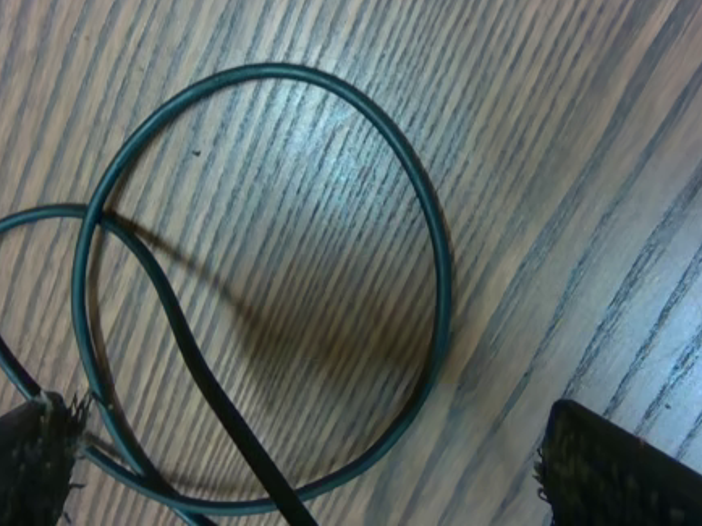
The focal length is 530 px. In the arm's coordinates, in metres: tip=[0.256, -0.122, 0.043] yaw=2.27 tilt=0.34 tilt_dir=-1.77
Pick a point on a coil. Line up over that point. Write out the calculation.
Coil: pixel (427, 251)
Going straight down, the gripper lands at: (358, 328)
Gap right in the picture ≈ 0.017 m
Gap up in the picture ≈ 0.022 m
Picture right, in the arm's axes = (cos(yaw), sin(yaw)) = (cos(2.27), sin(2.27)) = (-0.644, 0.765)
Picture up, in the arm's axes = (-sin(yaw), cos(yaw)) = (-0.765, -0.644)
Move = gap right × picture right + gap up × picture up = 0.017 × (-0.644, 0.765) + 0.022 × (-0.765, -0.644) = (-0.028, -0.001) m
New position = tip + move = (0.256, -0.122) + (-0.028, -0.001) = (0.228, -0.123) m
Distance to move = √((-0.028)² + (-0.001)²) = 0.028 m
Lined up before moving (within 0.02 m)? 0.028 ≥ 0.02, so no
